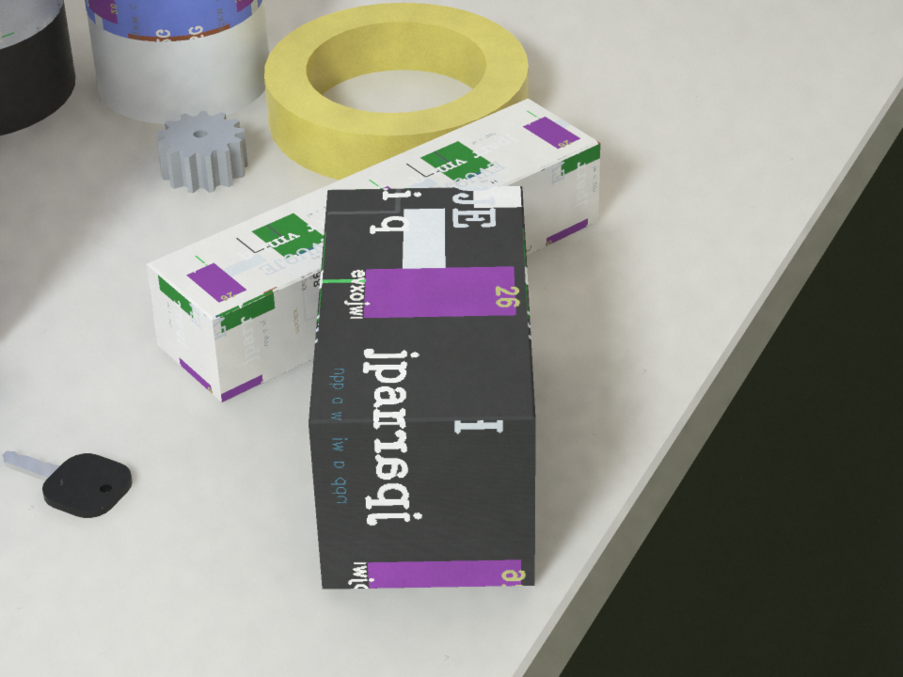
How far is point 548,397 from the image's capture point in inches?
27.99

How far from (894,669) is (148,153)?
0.803 m

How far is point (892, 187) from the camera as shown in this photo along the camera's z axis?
121.3 centimetres

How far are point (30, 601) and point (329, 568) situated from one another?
0.095 metres

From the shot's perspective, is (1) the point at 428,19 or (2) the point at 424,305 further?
(1) the point at 428,19

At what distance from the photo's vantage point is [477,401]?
1.969 ft

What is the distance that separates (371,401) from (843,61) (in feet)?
1.240

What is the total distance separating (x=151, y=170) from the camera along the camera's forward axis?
2.733 feet

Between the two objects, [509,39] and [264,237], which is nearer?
[264,237]

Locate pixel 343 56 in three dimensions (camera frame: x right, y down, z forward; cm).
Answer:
(-4.7, -12.3, 88.0)

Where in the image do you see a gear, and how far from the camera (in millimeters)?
(202, 151), 812 millimeters

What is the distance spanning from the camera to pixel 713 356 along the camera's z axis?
2.385 feet

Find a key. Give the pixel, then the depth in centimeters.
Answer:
(77,481), 67.6 centimeters

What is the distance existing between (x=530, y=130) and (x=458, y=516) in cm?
21.3

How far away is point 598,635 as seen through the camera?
5.128 feet

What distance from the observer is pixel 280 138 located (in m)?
0.839

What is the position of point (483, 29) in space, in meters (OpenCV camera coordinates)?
(0.014, -0.133, 0.872)

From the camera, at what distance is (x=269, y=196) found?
0.816 m

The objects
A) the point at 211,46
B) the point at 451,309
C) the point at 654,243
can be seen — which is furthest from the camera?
the point at 211,46
